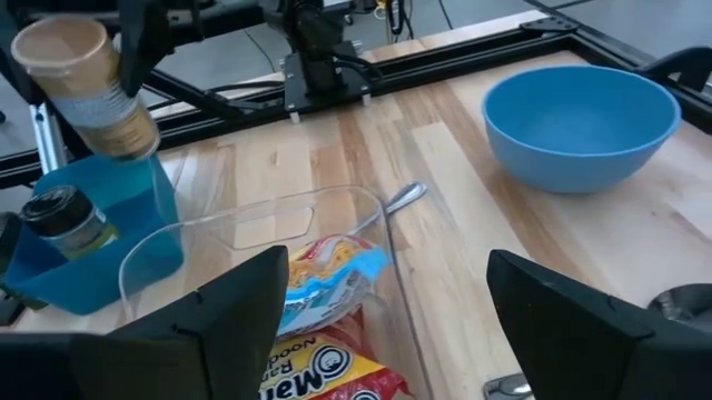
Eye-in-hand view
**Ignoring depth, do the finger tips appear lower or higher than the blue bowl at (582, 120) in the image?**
lower

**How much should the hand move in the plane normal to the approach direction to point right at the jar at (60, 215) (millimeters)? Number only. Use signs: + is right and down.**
(-250, 56)

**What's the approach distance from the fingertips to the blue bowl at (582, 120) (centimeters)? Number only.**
27.7

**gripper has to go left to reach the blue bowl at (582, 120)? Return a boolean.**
false

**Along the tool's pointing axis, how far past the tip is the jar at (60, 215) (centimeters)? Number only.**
17.2

